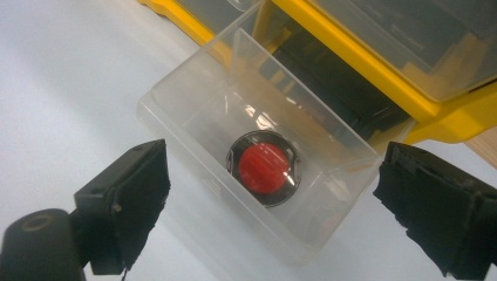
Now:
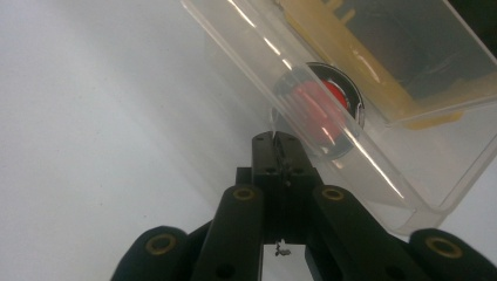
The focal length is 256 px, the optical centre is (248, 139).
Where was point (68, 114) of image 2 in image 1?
[75, 185]
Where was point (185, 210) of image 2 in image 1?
[168, 254]
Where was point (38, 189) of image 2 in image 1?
hidden
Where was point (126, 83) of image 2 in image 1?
[118, 157]
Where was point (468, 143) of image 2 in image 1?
hidden
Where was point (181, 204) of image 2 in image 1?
[164, 250]
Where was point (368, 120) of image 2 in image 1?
[318, 165]
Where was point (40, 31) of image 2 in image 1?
[54, 124]
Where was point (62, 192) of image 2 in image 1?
hidden
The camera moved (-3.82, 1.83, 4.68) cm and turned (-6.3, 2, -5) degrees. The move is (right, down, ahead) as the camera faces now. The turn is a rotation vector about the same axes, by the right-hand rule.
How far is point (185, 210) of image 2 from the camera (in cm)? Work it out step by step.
In image 1: (168, 254)
Lens distortion: small
With the camera's turn undone = (168, 254) rotated by (6.3, -2, 5) degrees = (153, 215)
Disparity in x = 153 - 185 = -32 px
Pixels from centre = 153 - 248 = -95 px
Depth = (focal length * move right - pixels from centre * move ahead) / disparity = (256 * (-3.82) - (-95) * 4.68) / (-32) = (-977.92 - (-444.6)) / (-32) = -533.32 / (-32) = 16.7 cm
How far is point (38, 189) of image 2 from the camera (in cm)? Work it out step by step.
In image 1: hidden, so can't triangulate
Depth by eye ~ 14.8 cm
